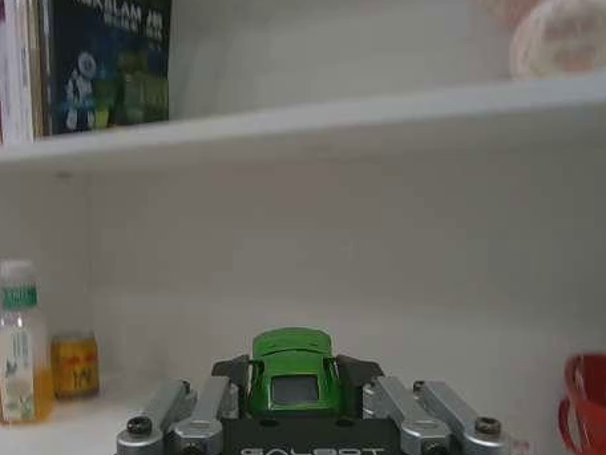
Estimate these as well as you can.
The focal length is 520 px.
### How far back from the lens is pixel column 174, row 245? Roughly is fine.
Pixel column 174, row 245 sits about 77 cm away.

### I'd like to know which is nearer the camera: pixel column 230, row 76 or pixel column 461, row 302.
Pixel column 461, row 302 is closest.

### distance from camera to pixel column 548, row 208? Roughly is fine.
It's roughly 55 cm from the lens.

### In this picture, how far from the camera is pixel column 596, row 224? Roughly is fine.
Close to 53 cm.

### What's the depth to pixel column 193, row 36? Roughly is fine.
Maybe 73 cm.

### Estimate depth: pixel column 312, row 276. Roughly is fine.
Close to 67 cm.

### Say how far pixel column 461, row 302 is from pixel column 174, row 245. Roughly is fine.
About 41 cm apart.

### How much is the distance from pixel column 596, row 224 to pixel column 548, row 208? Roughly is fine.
approx 5 cm

